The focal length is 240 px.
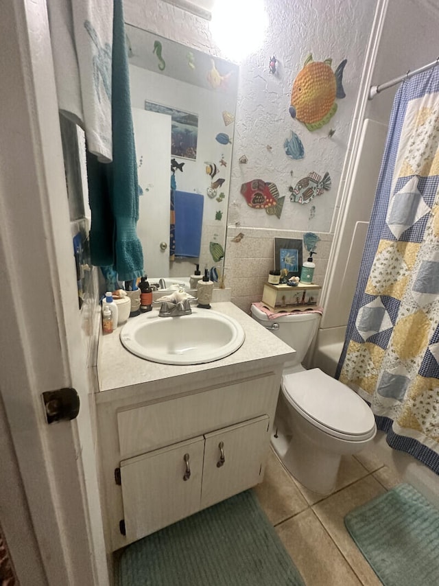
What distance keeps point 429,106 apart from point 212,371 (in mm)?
1454

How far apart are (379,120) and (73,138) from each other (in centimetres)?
159

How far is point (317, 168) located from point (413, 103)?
0.46 m

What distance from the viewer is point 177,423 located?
2.59 ft

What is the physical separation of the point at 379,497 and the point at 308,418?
1.98ft

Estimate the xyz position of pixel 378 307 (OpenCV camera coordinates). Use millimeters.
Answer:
(839, 74, 1293)

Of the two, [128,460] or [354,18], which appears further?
[354,18]

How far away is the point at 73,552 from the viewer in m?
0.39

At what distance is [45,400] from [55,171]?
0.28 m

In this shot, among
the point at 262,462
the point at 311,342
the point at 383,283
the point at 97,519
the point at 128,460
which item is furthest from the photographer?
the point at 311,342

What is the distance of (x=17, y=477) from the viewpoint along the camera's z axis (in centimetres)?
31

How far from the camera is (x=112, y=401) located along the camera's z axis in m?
0.67

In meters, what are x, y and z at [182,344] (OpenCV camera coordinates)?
(-0.16, 0.22, 1.07)

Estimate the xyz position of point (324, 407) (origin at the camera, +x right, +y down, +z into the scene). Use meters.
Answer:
(0.47, 0.51, 1.09)

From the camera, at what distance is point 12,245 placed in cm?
25

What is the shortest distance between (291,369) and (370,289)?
62 centimetres

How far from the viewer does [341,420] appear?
1027mm

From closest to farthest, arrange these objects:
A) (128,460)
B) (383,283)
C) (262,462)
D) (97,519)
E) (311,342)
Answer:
(97,519)
(128,460)
(262,462)
(383,283)
(311,342)

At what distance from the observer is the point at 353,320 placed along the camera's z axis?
55.4 inches

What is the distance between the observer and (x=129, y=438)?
737 millimetres

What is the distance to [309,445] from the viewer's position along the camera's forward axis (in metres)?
1.17

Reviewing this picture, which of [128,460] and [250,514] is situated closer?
[128,460]

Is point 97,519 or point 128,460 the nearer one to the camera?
point 97,519
